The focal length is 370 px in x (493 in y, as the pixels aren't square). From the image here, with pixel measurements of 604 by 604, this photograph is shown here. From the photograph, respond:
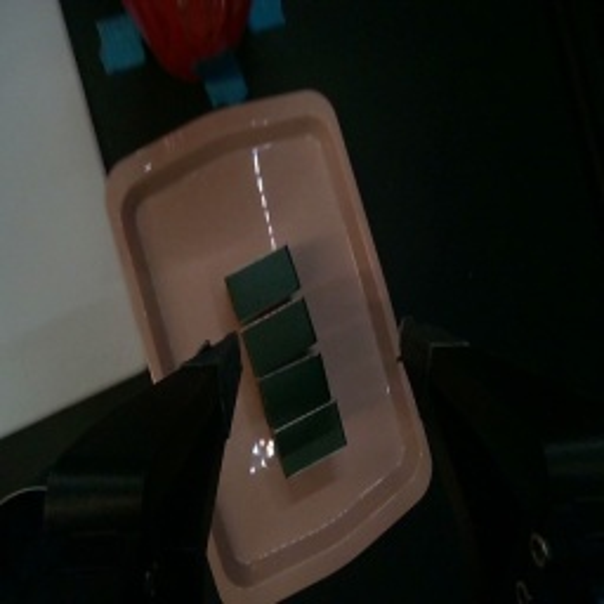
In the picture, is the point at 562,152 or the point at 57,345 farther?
the point at 562,152

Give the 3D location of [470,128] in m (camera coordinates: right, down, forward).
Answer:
(0.118, -0.093, 0.261)

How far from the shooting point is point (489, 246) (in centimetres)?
26.4

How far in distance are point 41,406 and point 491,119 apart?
1.048ft

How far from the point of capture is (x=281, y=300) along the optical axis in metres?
0.21

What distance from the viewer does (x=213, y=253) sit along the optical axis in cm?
21.9

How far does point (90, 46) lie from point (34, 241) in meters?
0.09

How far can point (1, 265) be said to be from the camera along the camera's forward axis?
0.632 feet

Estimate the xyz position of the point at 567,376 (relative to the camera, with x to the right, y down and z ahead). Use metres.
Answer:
(0.202, 0.042, 0.281)

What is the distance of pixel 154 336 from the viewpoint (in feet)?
0.68

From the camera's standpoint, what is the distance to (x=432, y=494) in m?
0.25

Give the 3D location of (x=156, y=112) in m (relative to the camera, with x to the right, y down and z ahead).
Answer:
(-0.085, -0.083, 0.212)

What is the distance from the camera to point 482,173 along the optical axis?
0.863 ft

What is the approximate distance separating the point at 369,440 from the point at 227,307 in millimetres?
112

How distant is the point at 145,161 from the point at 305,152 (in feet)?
0.31

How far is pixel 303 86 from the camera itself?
23.1 cm

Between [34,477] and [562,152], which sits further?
[562,152]

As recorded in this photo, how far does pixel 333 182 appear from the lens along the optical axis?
0.24 meters

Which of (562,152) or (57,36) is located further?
(562,152)

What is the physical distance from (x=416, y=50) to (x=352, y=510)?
0.772 feet

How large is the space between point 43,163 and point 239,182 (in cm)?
10.5
